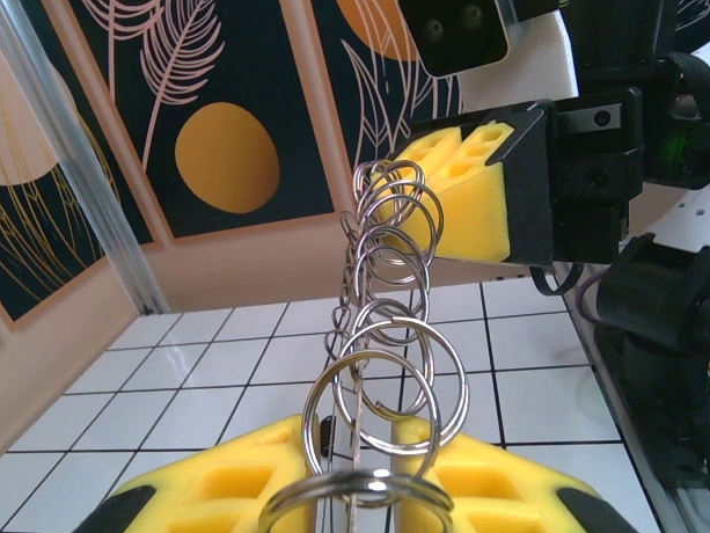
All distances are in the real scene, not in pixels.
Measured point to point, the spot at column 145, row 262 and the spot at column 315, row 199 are 0.366 m apart.
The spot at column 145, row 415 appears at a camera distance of 0.568 m.
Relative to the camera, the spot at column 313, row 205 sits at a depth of 0.748 m.
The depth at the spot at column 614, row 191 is 0.178 m.
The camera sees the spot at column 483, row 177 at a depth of 0.149 m.
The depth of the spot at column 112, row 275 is 0.831 m.
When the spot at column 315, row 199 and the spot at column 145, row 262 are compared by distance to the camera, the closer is the spot at column 315, row 199.
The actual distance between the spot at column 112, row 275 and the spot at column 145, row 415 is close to 0.363 m.
